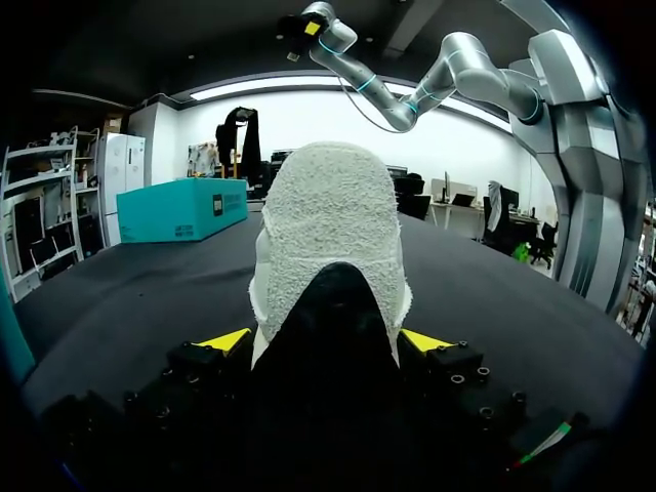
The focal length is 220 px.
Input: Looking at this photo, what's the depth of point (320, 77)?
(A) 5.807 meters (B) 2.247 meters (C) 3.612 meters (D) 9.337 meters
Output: B
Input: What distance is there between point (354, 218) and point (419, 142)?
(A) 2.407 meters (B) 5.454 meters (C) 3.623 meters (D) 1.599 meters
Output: C
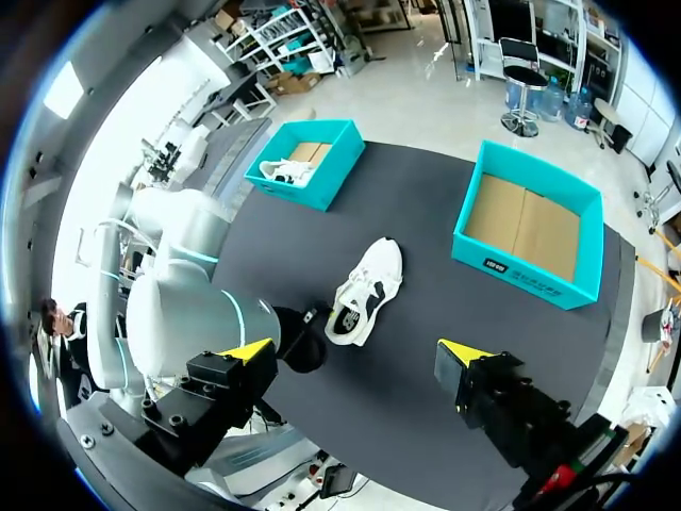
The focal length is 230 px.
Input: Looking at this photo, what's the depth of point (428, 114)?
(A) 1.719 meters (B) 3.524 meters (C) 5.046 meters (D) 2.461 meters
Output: A
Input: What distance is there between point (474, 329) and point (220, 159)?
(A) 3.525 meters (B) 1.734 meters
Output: B
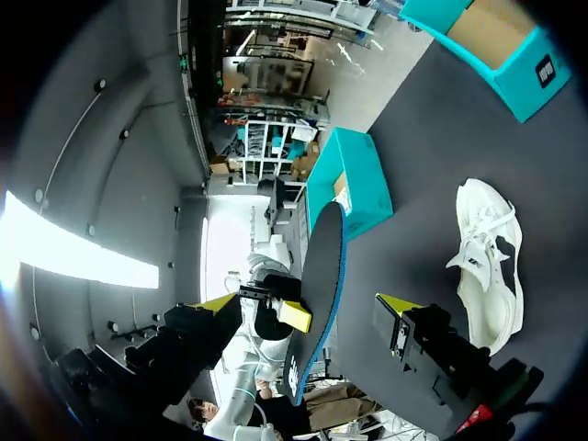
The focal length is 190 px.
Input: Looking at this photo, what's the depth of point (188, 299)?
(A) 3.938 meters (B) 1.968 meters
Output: A
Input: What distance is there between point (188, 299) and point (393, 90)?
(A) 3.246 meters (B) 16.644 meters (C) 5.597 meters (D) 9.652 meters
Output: C
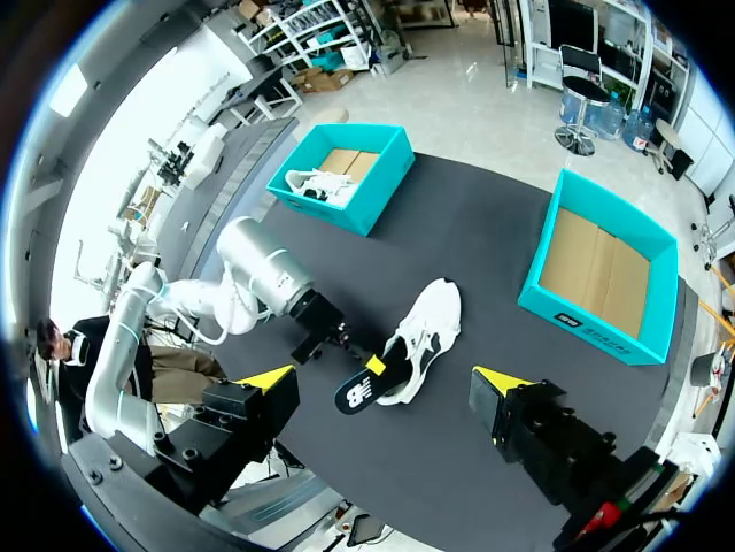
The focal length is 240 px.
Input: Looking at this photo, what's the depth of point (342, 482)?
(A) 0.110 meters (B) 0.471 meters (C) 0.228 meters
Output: B
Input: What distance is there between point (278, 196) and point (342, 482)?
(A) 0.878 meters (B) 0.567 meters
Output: A
